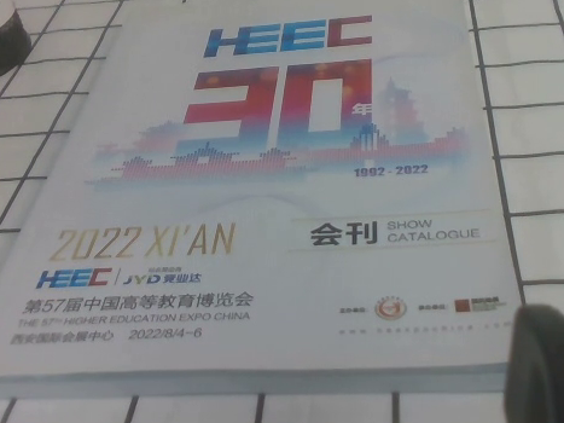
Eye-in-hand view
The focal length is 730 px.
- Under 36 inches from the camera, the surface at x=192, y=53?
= Yep.
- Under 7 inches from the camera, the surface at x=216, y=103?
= Nope.
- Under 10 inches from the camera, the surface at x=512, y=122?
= Nope.
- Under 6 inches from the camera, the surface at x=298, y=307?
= Nope.
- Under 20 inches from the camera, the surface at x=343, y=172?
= Yep.
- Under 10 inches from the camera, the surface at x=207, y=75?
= Nope.
